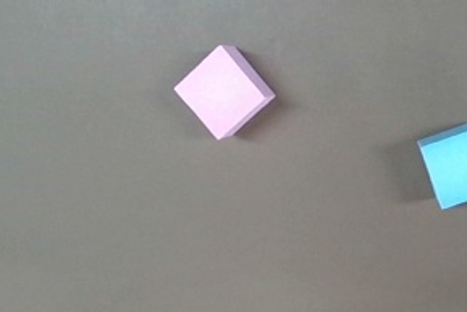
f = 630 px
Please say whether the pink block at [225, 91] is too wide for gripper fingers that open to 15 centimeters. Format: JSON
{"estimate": false}

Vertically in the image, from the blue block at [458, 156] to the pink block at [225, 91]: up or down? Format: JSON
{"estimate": "up"}

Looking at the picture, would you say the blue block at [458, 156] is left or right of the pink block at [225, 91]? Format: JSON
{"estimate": "right"}

